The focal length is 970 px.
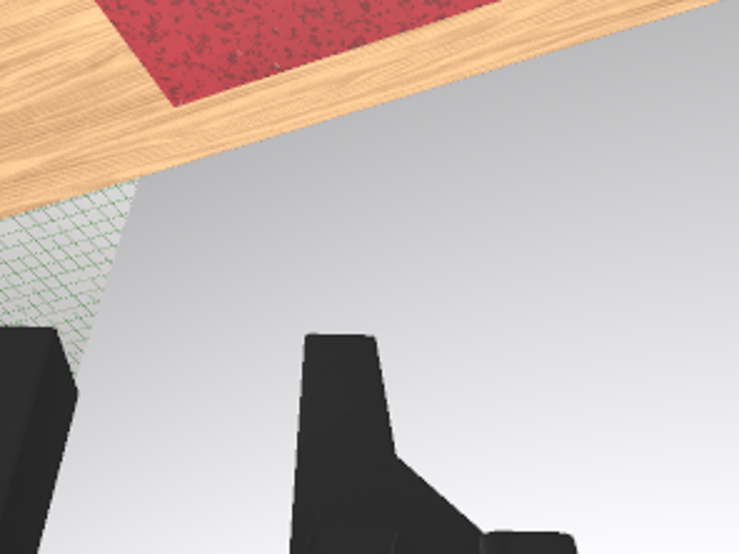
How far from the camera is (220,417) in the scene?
2.647 feet

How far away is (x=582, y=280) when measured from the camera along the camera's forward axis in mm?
739

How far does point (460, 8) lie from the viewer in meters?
0.439

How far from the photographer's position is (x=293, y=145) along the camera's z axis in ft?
3.279

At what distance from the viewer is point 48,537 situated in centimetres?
80.5

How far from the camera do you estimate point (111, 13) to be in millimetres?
452
